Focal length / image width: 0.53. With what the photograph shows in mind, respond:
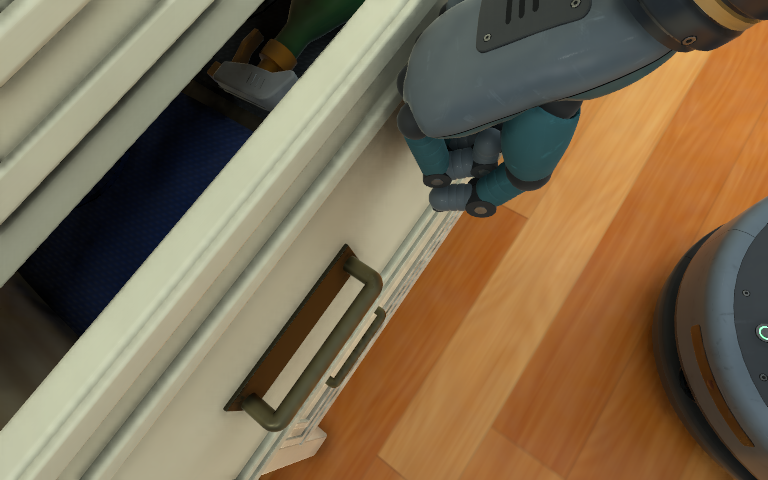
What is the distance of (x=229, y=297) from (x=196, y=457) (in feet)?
0.394

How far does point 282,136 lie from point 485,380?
0.659 metres

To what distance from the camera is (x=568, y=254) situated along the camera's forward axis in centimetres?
77.1

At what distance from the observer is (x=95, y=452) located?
16.2 centimetres

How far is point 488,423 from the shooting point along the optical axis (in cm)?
69.6

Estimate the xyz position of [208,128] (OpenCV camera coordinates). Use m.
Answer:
(-0.179, -0.114, 0.427)

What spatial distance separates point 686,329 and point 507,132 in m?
0.539

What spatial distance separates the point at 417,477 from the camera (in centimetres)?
68.6

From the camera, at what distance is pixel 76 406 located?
0.142 metres

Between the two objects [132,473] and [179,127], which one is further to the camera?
[179,127]

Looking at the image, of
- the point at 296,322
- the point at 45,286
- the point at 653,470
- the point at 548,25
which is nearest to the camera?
the point at 548,25

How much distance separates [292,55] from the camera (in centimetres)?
41.0

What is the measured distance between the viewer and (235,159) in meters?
0.165

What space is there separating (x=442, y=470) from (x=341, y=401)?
20.4 cm

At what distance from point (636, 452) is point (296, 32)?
0.752 m

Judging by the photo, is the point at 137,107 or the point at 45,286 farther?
the point at 45,286

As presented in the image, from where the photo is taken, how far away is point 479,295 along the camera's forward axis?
0.773 metres

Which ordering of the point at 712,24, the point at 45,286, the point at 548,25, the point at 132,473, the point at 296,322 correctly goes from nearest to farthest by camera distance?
the point at 712,24, the point at 548,25, the point at 132,473, the point at 296,322, the point at 45,286

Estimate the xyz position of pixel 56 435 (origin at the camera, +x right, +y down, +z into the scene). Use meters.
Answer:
(-0.109, 0.065, 0.140)

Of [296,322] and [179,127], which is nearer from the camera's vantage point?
[296,322]

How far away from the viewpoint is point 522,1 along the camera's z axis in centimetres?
14.8

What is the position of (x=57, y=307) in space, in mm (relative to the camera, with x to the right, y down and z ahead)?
(-299, 62, 383)

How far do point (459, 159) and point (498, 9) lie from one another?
76 millimetres
